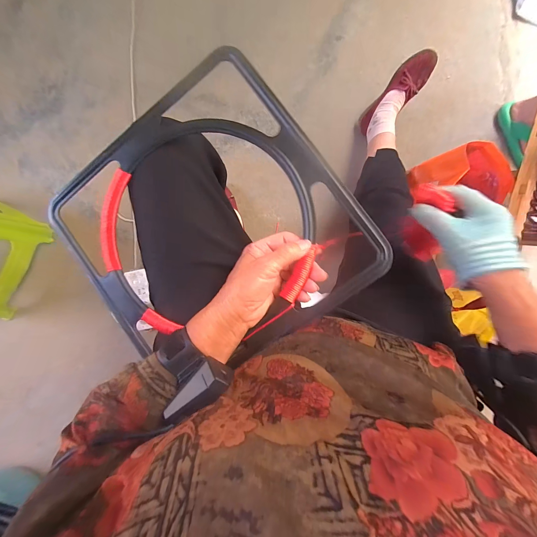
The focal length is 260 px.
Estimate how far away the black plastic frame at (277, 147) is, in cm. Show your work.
Edge pixels: (132, 123), (293, 332)
Real size ≈ 33.2 cm
Apparent size = √((293 - 132)² + (332 - 123)²) = 264 px
Depth = focal length × real size / apparent size = 260 × 33.2 / 264 = 32.7 cm
